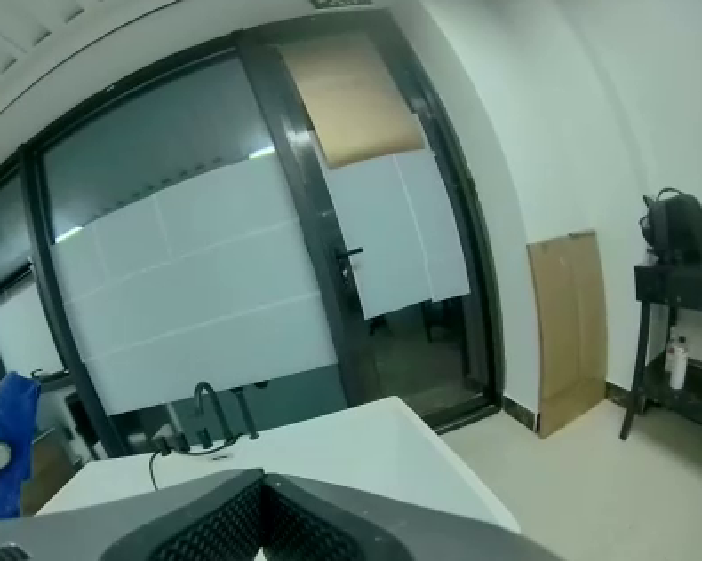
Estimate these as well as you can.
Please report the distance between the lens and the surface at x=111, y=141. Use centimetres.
113cm
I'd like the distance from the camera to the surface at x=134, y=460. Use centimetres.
70cm
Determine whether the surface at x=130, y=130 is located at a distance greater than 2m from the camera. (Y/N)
N
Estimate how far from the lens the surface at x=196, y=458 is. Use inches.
29in
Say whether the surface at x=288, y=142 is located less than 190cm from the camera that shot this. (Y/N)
Y
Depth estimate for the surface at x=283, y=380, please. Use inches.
52in
